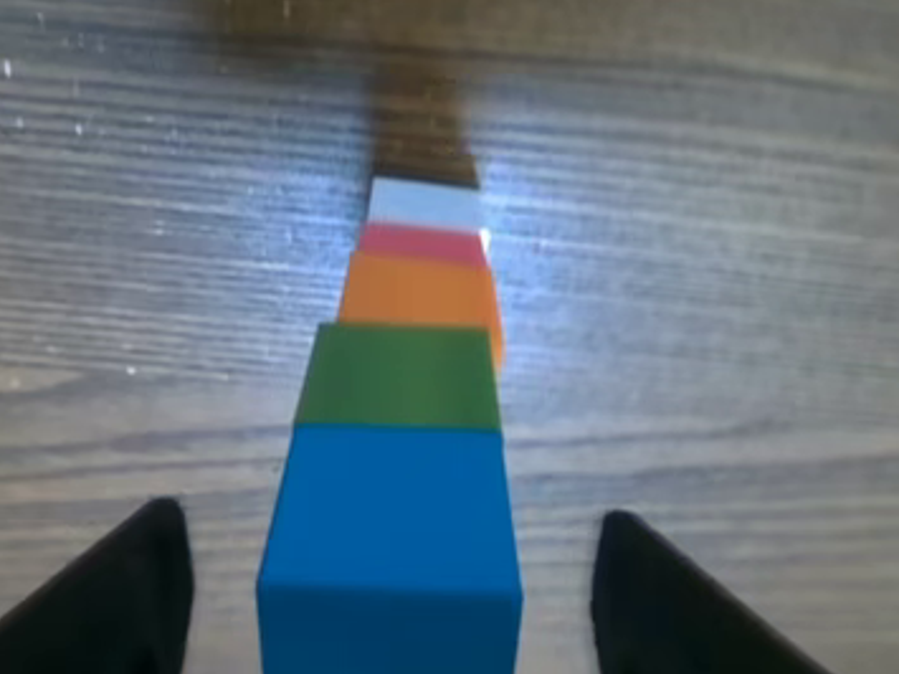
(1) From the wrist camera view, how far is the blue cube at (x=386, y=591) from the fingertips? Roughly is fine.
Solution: 16 mm
